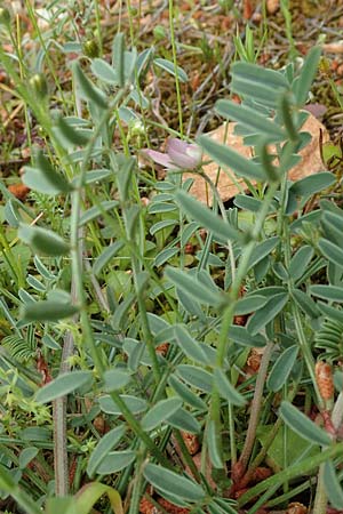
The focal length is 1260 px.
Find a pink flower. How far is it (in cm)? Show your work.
Pixel: (177, 155)
Edges: (144, 153), (201, 155)
Apparent size = √((201 - 144)² + (155 - 153)²) = 57 px
Real size ≈ 1.6 cm
Depth = focal length × real size / apparent size = 1260 × 1.6 / 57 = 35.4 cm
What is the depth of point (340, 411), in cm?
31.2
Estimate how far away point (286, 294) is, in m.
0.33
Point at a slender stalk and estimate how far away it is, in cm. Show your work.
Pixel: (255, 407)
Edges: (241, 473), (270, 342)
Apparent size = √((270 - 241)² + (473 - 342)²) = 134 px
Real size ≈ 3.7 cm
Depth = focal length × real size / apparent size = 1260 × 3.7 / 134 = 34.8 cm
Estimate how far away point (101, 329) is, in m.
0.35
